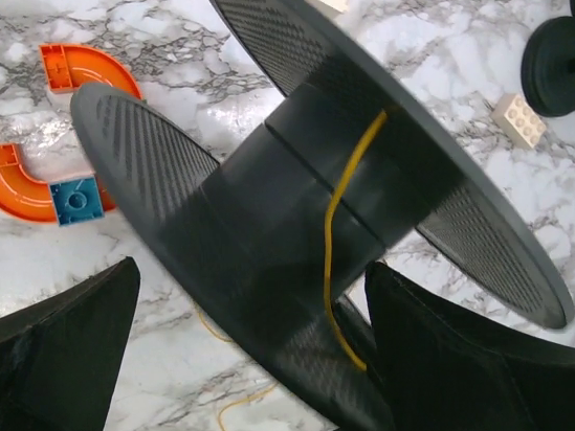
1. With zero at the image's left edge, would a horizontal ruler reading at the blue block at (75, 197) exceed one at the black perforated plastic spool at (318, 61)?
No
2. Taking the top-left corner as the origin, which would have the maximum y pixel coordinate, the blue block at (75, 197) or the black perforated plastic spool at (318, 61)?
The blue block
3. If a sensor reports each object's distance from the lens in meters, which reading would be higher, the black perforated plastic spool at (318, 61) or the blue block at (75, 197)?
The blue block
4. Turning the photo upside down by flipping it top to bottom, on which side would the blue block at (75, 197) appear, right or left?
Left
5. Going from the bottom of the image toward the top, which do you get to later: the black perforated plastic spool at (318, 61) or the blue block at (75, 197)?
The black perforated plastic spool
